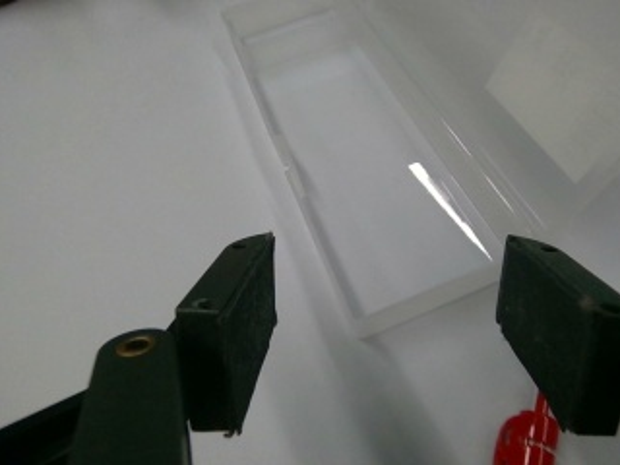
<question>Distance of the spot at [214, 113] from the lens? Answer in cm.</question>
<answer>around 23.7 centimetres</answer>
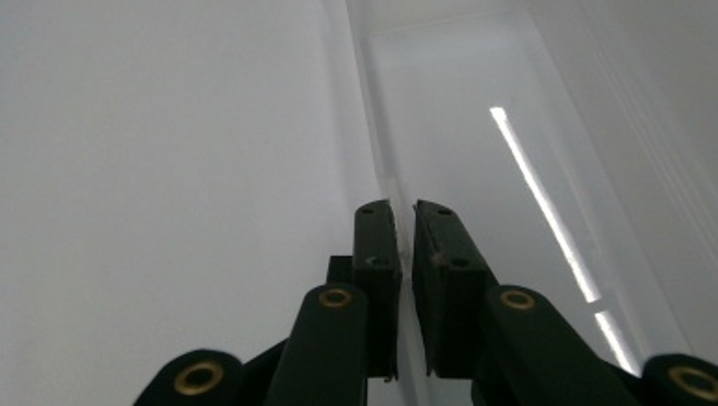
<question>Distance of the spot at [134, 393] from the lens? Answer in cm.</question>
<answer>around 11.2 centimetres</answer>
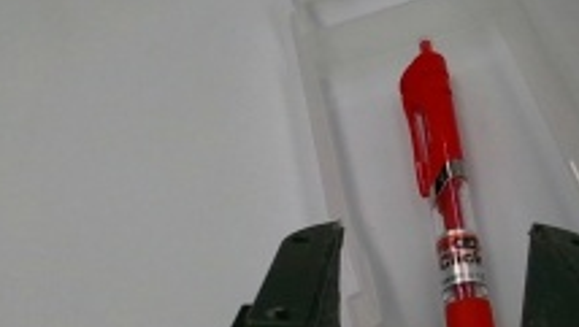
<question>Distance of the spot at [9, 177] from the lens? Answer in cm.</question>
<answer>around 23.6 centimetres</answer>
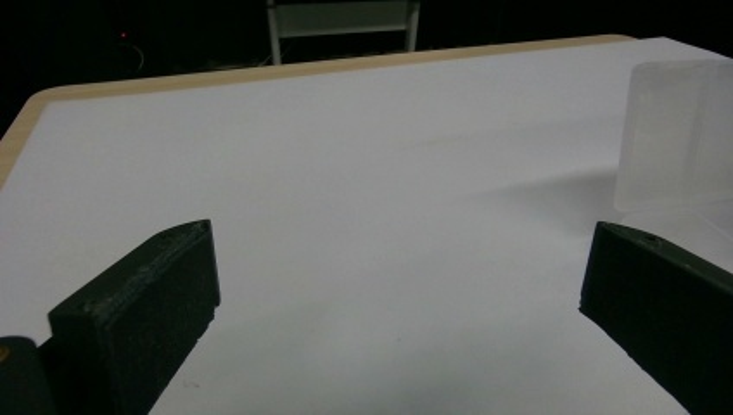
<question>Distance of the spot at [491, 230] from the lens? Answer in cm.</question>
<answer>around 21.8 centimetres</answer>
